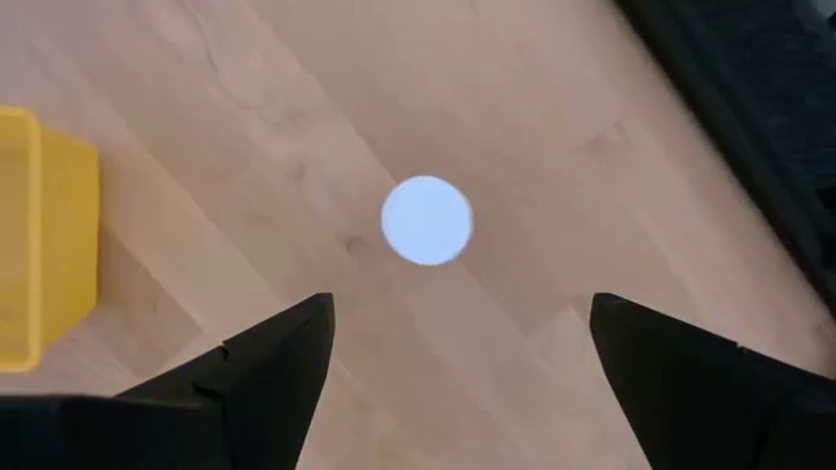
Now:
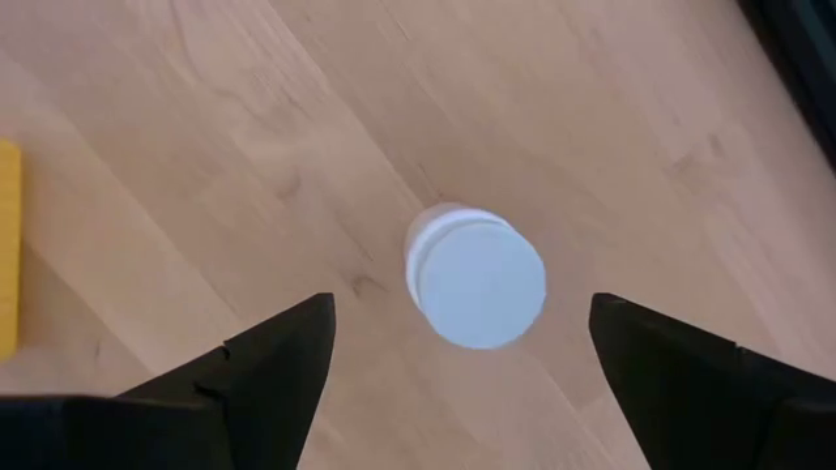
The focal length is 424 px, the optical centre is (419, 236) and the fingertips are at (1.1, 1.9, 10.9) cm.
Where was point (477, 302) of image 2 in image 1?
[426, 234]
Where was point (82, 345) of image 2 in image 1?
[144, 304]
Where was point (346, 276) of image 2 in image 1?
[341, 239]
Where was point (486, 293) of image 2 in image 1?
[432, 228]
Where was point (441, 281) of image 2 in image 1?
[401, 219]
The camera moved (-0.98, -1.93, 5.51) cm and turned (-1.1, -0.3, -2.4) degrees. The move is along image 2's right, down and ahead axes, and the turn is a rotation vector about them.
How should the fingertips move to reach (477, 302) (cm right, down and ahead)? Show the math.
Match in image 1: (426, 234)
Lens distortion: small
With the camera's turn undone = (426, 234) rotated by (1.1, 0.3, 2.4) degrees = (428, 226)
Shift in y = 226 − 302 = -76 px
Pixels from centre = 226 − 236 = -10 px
Depth = (focal length × move down − pixels from centre × move ahead) ÷ shift = (424 × (-1.93) − (-10) × 5.51) ÷ (-76) = (-818.32 − (-55.1)) ÷ (-76) = -763.22 ÷ (-76) = 10.0 cm
Right of the camera = (x − centre x) × depth ÷ focal length = (477 − 419) × 10.0 ÷ 424 = 1.4 cm
Down from the camera = (y − centre y) × depth ÷ focal length = (302 − 236) × 10.0 ÷ 424 = 1.6 cm
Offset = (right, down, depth) − fingertips = (1.4, 1.6, 10.0) − (1.1, 1.9, 10.9) = (0.3, -0.3, -0.9) cm
Is that point where the fingertips would close? yes
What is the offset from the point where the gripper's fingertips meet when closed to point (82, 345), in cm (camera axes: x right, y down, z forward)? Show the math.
Match in image 1: (144, 304)
Lens distortion: small
With the camera's turn undone = (144, 304) rotated by (1.1, 0.3, 2.4) degrees = (145, 284)
Shift in x = 145 − 82 = 63 px
Pixels from centre = 145 − 419 = -274 px
Depth = (focal length × move right − pixels from centre × move ahead) ÷ shift = (424 × (-0.98) − (-274) × 5.51) ÷ 63 = (-415.52 − (-1509.74)) ÷ 63 = 1094.22 ÷ 63 = 17.4 cm
Right of the camera ≈ -14.0 cm
Down from the camera ≈ 4.5 cm
Offset = (right, down, depth) − fingertips = (-14.0, 4.5, 17.4) − (1.1, 1.9, 10.9) = (-15.1, 2.6, 6.5) cm
Is that point where the fingertips would close? no
